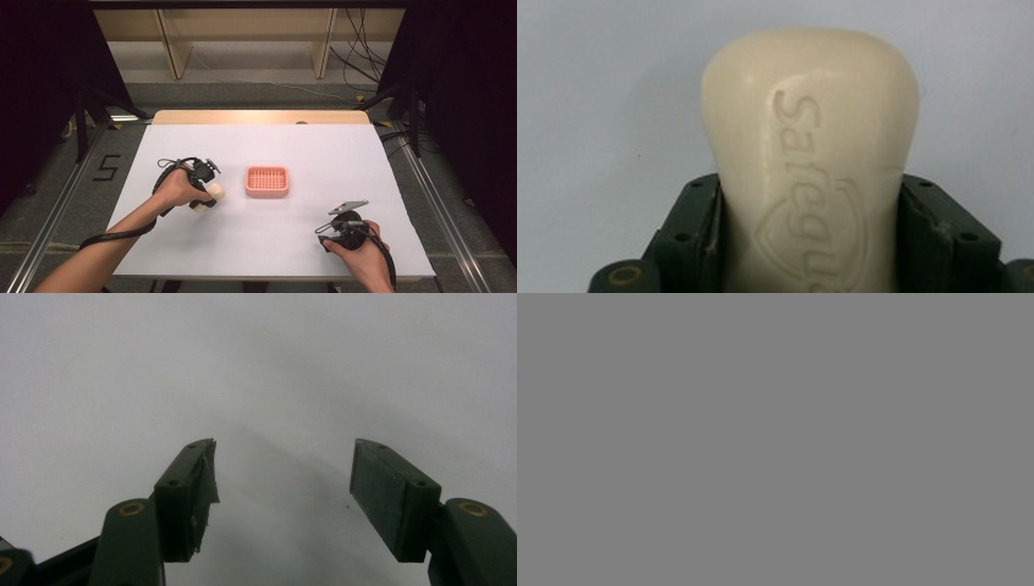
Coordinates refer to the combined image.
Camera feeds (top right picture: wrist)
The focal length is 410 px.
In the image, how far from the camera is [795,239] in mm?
80

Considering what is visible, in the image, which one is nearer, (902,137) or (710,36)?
(902,137)

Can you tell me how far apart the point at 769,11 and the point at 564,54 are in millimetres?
73

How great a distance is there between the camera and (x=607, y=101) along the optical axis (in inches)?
5.61

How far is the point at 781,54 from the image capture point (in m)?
0.083

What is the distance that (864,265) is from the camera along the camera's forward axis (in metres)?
0.081

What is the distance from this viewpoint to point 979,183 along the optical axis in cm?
14.0

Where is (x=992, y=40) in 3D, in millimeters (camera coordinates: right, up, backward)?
(74, 36, -141)

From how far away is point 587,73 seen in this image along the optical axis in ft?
0.468

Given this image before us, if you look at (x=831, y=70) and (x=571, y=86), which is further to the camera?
(x=571, y=86)

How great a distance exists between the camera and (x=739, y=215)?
0.279ft

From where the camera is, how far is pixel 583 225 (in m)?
0.142

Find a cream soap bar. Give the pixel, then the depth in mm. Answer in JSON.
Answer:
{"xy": [812, 222], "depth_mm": 80}

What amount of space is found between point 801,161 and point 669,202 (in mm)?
77

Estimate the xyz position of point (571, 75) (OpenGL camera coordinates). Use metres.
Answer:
(-0.071, 0.025, -0.143)

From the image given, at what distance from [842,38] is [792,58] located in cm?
1.3

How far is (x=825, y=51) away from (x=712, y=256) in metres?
0.047
